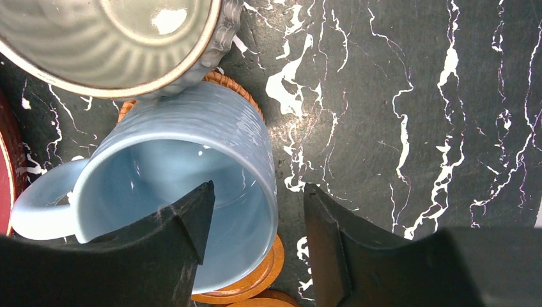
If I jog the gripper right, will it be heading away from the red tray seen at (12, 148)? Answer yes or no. yes
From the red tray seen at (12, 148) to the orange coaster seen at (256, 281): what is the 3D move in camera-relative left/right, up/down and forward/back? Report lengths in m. right by 0.151m, down by 0.123m, forward by 0.085m
